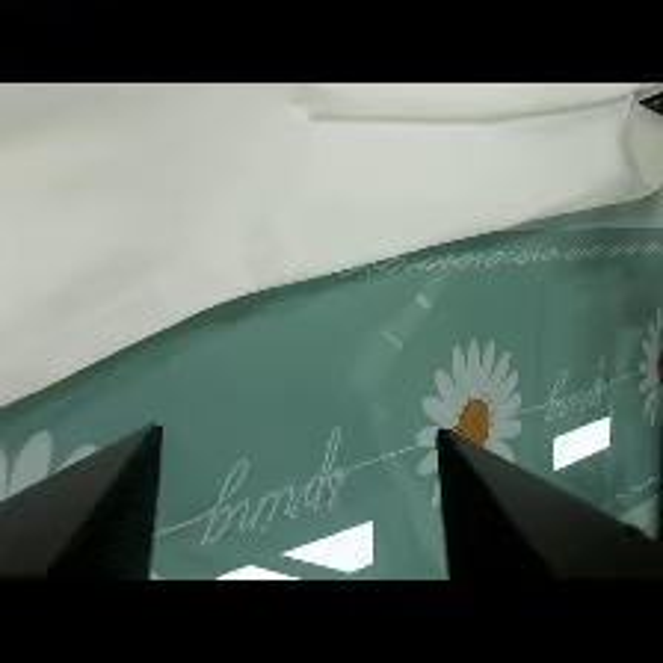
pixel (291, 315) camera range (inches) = 14.7
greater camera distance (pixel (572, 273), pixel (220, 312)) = pixel (572, 273)
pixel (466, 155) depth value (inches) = 17.9
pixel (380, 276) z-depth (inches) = 16.3
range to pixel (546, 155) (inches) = 20.4
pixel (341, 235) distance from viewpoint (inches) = 15.4
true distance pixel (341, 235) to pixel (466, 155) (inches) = 4.8
